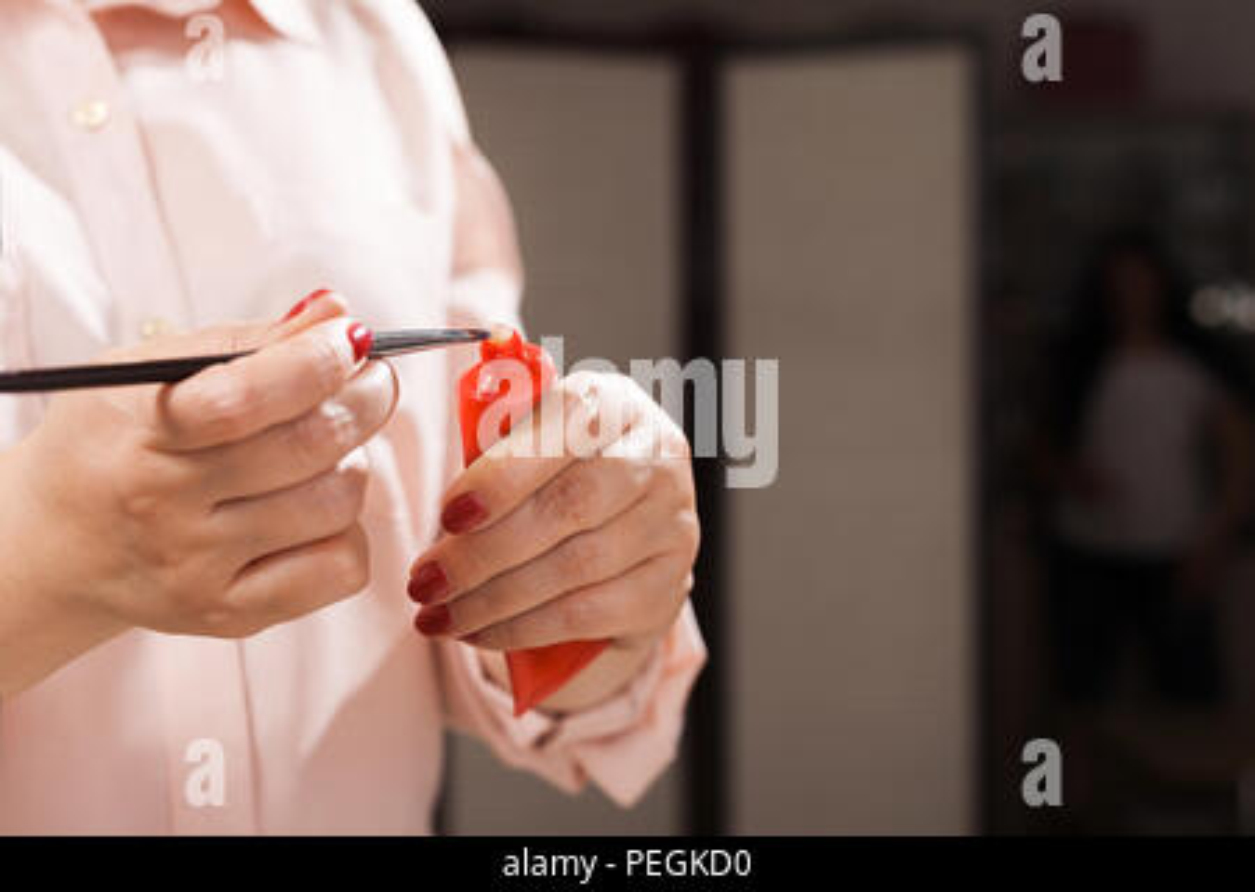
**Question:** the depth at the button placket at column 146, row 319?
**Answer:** approx. 83.0 cm

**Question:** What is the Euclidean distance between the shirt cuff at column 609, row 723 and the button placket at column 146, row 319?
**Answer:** approx. 30.0 cm

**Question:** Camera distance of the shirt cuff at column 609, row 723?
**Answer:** approx. 97.3 cm

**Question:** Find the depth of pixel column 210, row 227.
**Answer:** approx. 83.8 cm

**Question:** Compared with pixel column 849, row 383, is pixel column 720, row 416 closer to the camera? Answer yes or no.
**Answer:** yes

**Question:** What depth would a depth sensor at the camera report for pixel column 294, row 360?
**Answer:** approx. 70.2 cm

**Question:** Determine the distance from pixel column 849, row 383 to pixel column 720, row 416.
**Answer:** approx. 45.6 cm

